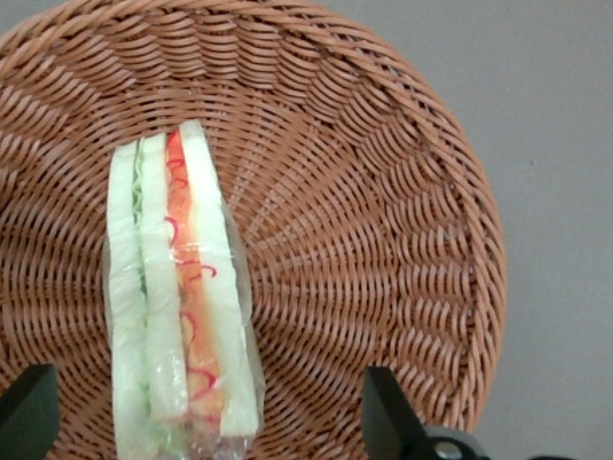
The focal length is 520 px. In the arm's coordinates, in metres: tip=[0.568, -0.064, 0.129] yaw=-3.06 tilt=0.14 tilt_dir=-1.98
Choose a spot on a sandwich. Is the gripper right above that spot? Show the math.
Sandwich: at (180, 310)
Going straight down, the gripper lands at: (214, 362)
Offset right in the picture ≈ -0.012 m
Offset up in the picture ≈ 0.016 m
Picture right, in the arm's axes = (cos(yaw), sin(yaw)) = (cos(-3.06), sin(-3.06)) = (-0.997, -0.082)
Picture up, in the arm's axes = (-sin(yaw), cos(yaw)) = (0.082, -0.997)
Move = offset right × picture right + offset up × picture up = -0.012 × (-0.997, -0.082) + 0.016 × (0.082, -0.997) = (0.013, -0.015) m
Goal = tip + move = (0.568, -0.064) + (0.013, -0.015) = (0.581, -0.079) m
Distance to move = √(0.013² + (-0.015)²) = 0.01985 m
Lined up (within 0.02 m)? 0.01985 < 0.02, so yes
